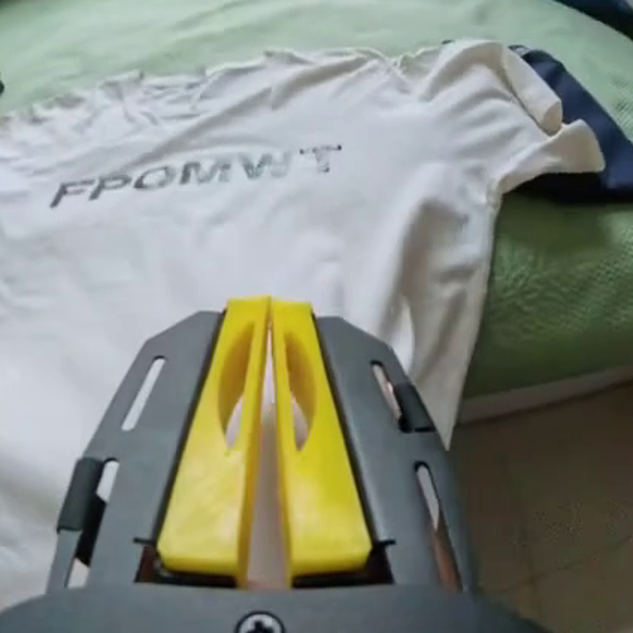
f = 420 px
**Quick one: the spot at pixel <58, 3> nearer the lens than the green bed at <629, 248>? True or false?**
false

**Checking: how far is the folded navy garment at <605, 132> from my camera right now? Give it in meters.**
I'd estimate 0.415 meters.

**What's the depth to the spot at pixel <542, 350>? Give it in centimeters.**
Somewhere near 33.6 centimeters.

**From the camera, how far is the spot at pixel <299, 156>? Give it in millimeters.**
It's roughly 382 millimeters from the lens.

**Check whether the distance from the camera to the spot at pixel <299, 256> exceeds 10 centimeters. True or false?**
true

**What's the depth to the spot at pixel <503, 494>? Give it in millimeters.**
Roughly 689 millimeters from the viewpoint.

